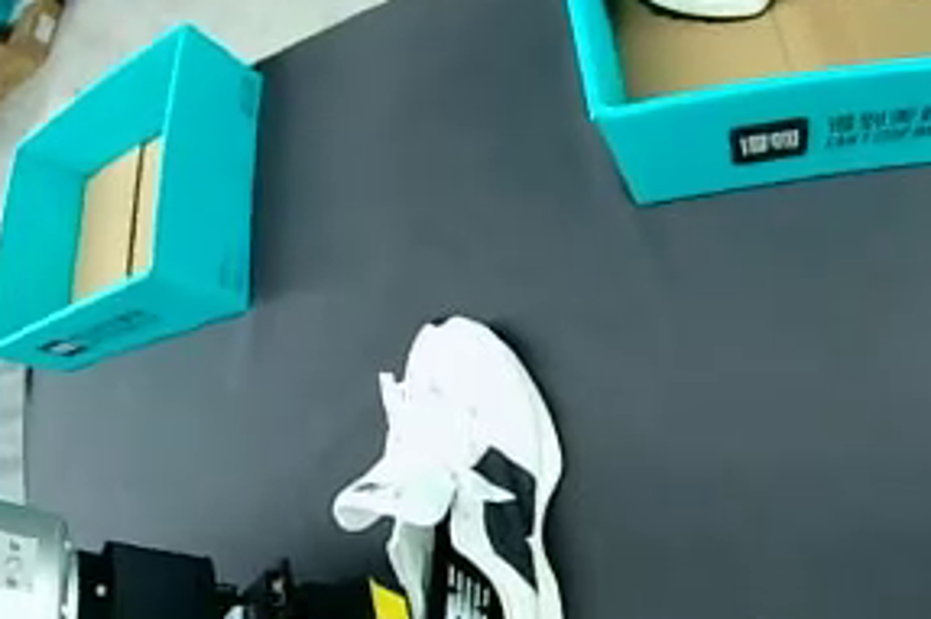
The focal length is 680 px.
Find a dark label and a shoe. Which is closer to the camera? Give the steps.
Dark label: pixel (770, 140), depth ≈ 42.1 cm
Shoe: pixel (468, 471), depth ≈ 46.5 cm
Comparison: 42.1 < 46.5
Closer: dark label
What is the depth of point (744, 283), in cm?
48.7
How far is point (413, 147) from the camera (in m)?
0.61
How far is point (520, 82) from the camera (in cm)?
57.7
